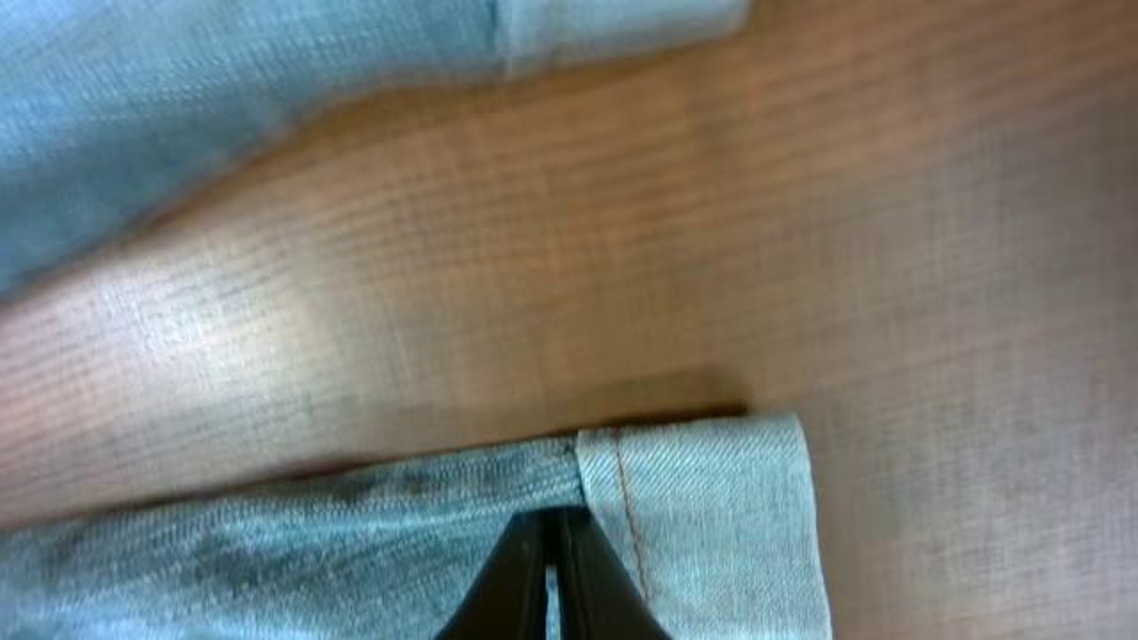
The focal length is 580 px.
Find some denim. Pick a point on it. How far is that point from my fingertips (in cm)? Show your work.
Where the fingertips would meet: pixel (562, 529), depth ≈ 9.5 cm
Denim: pixel (338, 557), depth ≈ 10.3 cm
Ahead = object depth − fingertip depth = 10.3 − 9.5 = 0.8 cm
Right of the fingertips ≈ -4.0 cm
Down from the fingertips ≈ 0.8 cm
Straight-line distance = √(ahead² + right² + down²) = √(0.8² + (-4.0)² + 0.8²) = 4.2 cm
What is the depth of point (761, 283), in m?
0.094
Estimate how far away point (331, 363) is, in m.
0.101
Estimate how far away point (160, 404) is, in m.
0.105
